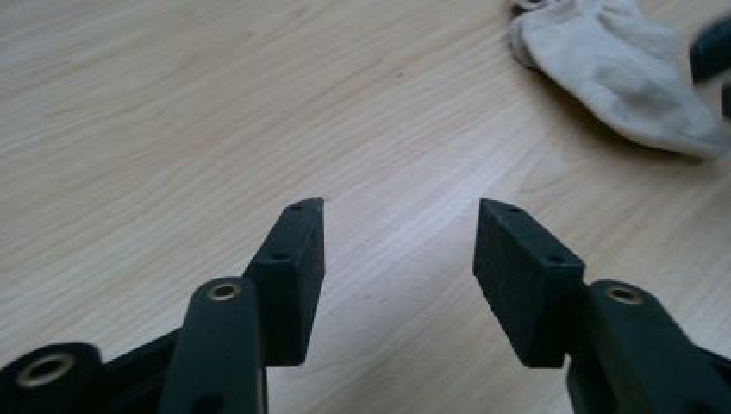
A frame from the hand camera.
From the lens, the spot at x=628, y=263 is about 6.0 in away.
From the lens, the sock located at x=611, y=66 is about 7.9 in away.
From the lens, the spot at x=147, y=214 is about 7.1 in away.
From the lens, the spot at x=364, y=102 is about 8.7 in away.
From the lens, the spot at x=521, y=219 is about 3.5 in away.
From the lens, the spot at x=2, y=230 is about 7.0 in away.
